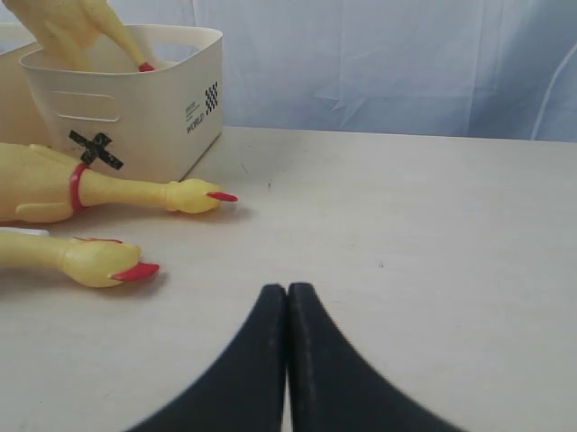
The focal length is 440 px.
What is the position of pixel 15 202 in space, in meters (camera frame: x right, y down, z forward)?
(-0.269, 0.006, 0.446)

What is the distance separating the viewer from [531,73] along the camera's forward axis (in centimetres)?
72.2

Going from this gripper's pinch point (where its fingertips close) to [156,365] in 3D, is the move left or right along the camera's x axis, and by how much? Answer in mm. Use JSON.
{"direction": "left", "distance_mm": 95}

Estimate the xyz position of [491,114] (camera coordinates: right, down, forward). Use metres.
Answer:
(0.349, -0.141, 0.764)

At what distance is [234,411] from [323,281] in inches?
13.63

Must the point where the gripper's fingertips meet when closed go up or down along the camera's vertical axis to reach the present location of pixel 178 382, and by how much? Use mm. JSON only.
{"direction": "down", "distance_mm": 99}

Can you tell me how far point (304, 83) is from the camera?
30.78 inches

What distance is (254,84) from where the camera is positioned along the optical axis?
79.6 centimetres

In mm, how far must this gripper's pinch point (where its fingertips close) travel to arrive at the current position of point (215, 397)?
53

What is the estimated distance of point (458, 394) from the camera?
0.309 m

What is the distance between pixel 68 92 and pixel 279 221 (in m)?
0.262

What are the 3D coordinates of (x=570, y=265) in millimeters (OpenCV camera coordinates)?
(268, 65, 424)

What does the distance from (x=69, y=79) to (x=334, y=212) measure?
1.021 feet

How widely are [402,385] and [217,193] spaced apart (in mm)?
267

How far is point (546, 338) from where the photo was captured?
0.350 metres

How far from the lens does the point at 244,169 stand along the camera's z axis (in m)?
0.589

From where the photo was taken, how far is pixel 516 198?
52.6 centimetres

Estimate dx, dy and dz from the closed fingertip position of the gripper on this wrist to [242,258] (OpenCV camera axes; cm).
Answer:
(-4.2, 2.8, 31.1)

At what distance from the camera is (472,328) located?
1.174ft

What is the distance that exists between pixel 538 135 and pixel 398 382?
627 mm

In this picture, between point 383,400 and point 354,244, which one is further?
point 354,244

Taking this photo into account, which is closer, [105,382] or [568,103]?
[105,382]

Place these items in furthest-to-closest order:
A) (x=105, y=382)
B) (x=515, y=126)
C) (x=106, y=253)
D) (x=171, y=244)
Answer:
(x=515, y=126)
(x=171, y=244)
(x=106, y=253)
(x=105, y=382)

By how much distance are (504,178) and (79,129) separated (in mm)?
514

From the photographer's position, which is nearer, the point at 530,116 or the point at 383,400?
the point at 383,400

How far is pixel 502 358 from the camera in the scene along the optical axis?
33.4 centimetres

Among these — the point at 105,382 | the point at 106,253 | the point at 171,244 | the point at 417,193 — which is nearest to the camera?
the point at 105,382
